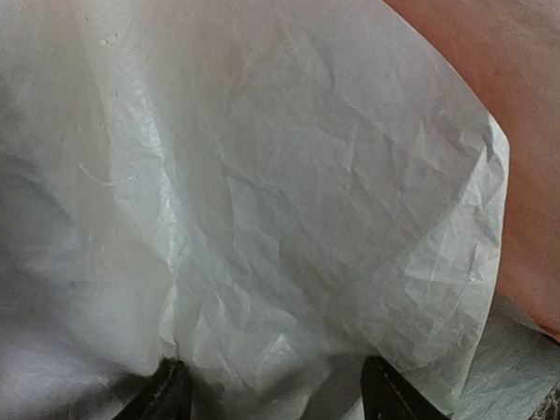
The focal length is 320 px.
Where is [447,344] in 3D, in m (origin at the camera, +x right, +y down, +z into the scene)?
(0.056, 0.044, 0.091)

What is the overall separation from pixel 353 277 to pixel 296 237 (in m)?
0.021

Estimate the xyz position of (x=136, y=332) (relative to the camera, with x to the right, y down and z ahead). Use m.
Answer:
(-0.044, 0.038, 0.088)

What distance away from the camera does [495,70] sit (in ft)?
0.332

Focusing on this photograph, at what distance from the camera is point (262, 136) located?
95mm

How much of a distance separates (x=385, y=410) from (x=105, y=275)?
0.293 ft

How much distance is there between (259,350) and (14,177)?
99mm

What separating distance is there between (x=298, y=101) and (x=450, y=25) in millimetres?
76

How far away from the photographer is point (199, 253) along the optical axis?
98 millimetres

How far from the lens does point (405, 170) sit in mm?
92

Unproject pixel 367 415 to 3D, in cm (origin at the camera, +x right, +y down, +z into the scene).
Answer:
(2.7, 6.1, 8.0)

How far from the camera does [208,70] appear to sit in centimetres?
9.8

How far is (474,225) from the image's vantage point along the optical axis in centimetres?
9.1

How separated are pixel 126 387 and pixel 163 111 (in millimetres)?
91

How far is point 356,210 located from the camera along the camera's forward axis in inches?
3.66

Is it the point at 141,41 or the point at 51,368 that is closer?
the point at 51,368

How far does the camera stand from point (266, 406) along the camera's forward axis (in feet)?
0.300

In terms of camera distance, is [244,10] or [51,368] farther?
[244,10]

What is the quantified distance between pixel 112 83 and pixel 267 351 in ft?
0.342

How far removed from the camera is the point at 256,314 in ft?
0.313
